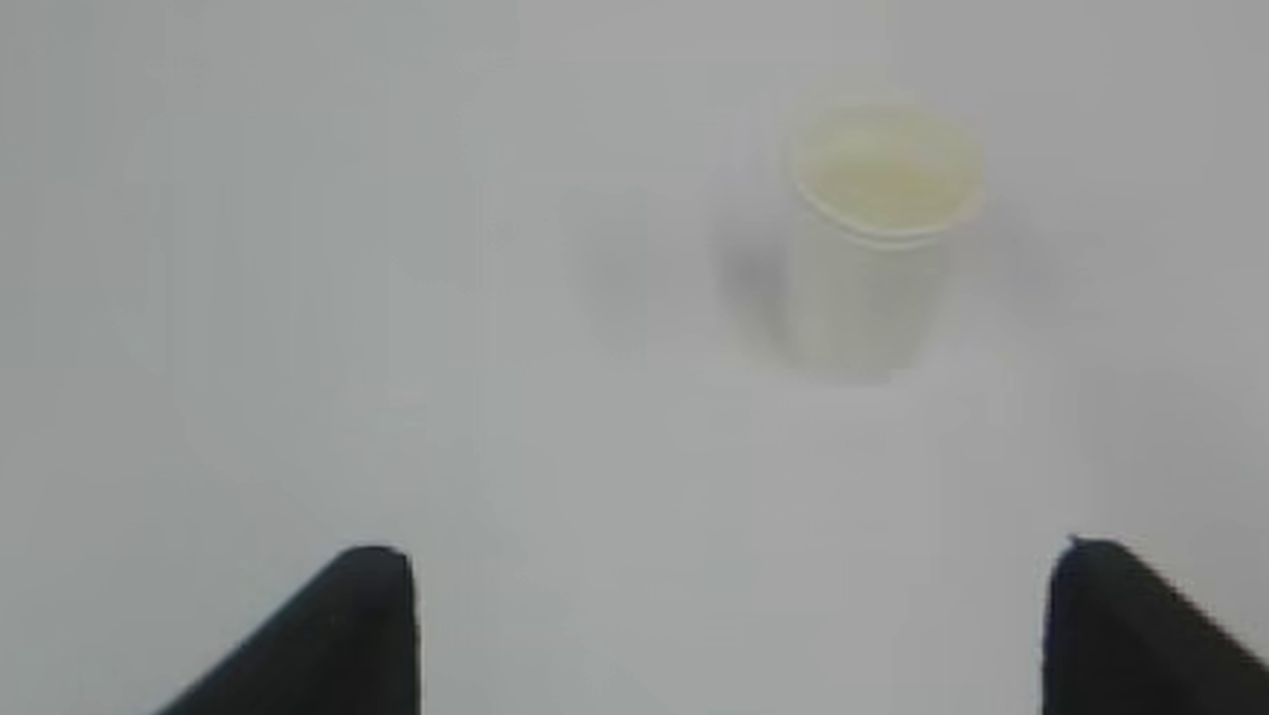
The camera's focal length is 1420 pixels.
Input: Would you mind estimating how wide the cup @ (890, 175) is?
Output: 5.7 cm
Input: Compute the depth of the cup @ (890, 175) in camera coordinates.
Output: 50.5 cm
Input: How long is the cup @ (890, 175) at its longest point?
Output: 9.9 cm
